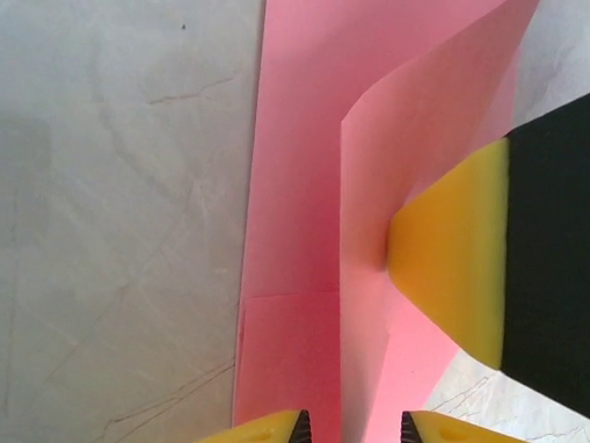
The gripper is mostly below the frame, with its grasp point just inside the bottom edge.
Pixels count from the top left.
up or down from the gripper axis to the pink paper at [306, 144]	up
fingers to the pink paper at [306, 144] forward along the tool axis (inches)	1.3
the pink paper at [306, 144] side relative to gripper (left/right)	left
